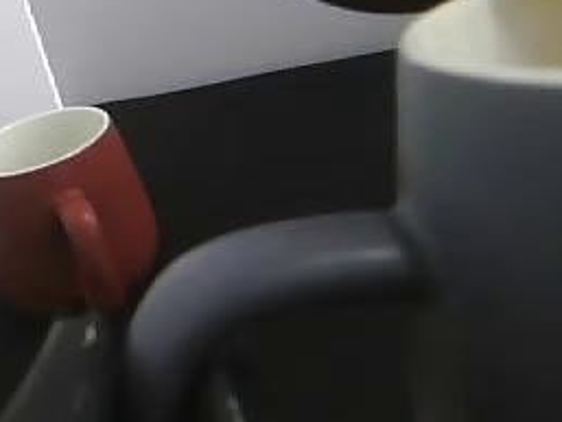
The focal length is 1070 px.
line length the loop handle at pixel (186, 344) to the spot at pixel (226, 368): 0.4 centimeters
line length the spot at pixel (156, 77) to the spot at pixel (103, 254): 29.2 centimeters
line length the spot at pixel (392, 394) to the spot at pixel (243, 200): 18.3 centimeters
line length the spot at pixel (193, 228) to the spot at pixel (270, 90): 17.8 centimeters
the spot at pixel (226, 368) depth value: 9.5 centimeters
